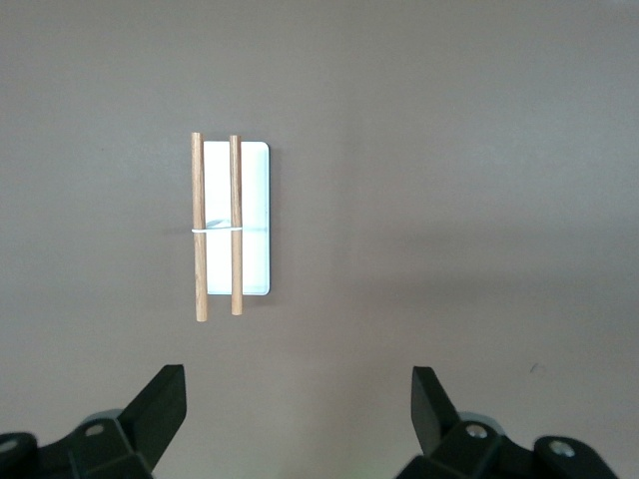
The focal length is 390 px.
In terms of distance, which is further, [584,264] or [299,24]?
[584,264]

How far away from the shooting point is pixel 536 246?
627mm

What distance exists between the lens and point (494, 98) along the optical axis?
1.945ft

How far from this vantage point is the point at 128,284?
637mm

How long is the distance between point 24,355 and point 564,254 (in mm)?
921

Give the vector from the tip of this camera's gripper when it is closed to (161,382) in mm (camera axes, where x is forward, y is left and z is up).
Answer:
(-29, 47, 13)

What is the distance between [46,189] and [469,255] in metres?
0.69

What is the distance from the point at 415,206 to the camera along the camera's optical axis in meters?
0.62

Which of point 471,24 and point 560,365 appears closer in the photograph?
point 471,24

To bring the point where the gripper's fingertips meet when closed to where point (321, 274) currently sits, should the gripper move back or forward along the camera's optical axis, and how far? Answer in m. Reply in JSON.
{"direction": "forward", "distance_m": 0.470}

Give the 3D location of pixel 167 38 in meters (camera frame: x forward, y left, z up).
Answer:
(0.580, 0.235, 0.311)

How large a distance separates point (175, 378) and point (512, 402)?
68.8 centimetres

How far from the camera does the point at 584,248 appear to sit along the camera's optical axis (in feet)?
2.06

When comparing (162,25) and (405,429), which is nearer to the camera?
(162,25)

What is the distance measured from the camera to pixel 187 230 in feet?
2.05

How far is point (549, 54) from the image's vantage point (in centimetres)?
58.4

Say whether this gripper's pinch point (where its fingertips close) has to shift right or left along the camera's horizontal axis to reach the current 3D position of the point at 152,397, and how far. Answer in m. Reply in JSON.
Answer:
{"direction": "left", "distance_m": 0.046}

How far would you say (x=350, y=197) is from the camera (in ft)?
2.02

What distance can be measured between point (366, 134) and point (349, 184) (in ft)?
0.27

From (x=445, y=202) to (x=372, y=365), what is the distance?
0.979 ft

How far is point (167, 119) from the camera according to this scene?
1.962 feet

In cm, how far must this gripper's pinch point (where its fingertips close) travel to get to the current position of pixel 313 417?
56.2

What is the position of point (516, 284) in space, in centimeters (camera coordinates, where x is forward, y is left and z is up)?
(63.6, -32.1, -6.8)

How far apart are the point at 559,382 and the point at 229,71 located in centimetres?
75.0

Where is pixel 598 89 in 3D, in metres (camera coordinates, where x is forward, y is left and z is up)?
(0.591, -0.425, 0.238)
